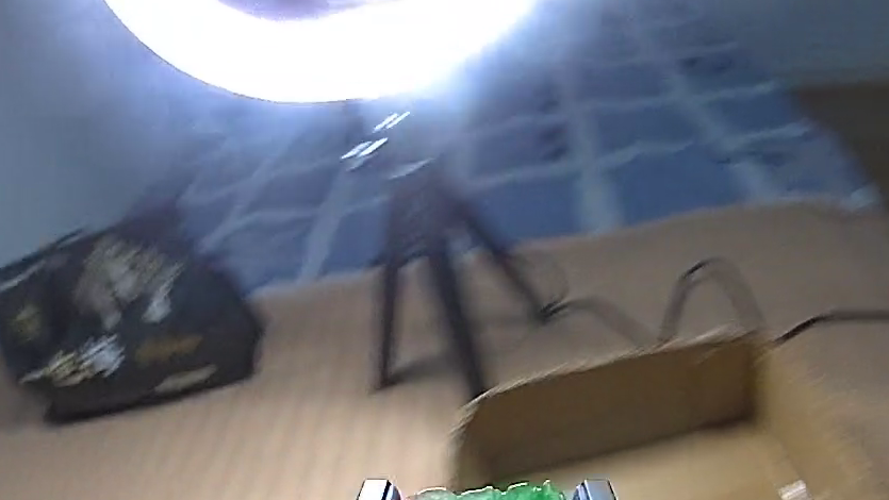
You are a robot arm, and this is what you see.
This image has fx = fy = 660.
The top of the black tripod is one hundred fifty-one millimetres above the work surface.
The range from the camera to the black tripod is three hundred thirty-eight millimetres.
